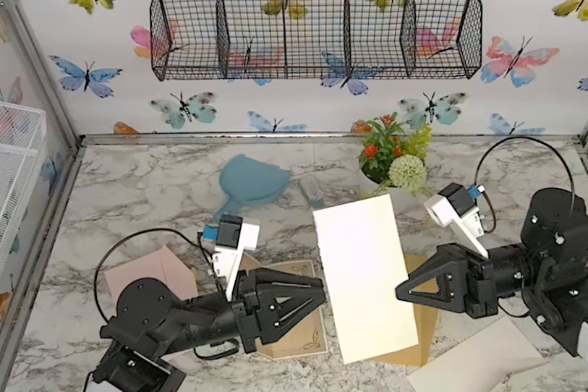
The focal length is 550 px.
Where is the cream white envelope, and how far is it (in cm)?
(450, 385), 88.2 cm
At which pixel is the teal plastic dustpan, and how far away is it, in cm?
(245, 179), 116.6 cm
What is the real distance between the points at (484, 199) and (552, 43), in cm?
59.6
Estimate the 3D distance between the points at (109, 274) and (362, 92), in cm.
64.1
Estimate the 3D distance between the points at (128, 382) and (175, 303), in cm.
10.3
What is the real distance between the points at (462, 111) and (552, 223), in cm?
67.8
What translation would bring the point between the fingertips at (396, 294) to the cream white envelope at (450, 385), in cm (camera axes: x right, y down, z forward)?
12.8, 19.3, 23.8
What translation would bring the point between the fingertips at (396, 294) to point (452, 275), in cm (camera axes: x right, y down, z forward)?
6.4, -2.3, -0.7
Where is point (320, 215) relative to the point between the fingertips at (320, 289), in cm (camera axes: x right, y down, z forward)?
0.0, -8.7, 0.0
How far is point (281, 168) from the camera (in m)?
1.194
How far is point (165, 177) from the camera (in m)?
1.176
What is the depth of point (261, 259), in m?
1.032
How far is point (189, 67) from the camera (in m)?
1.001
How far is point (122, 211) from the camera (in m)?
1.115
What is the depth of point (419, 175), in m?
0.949
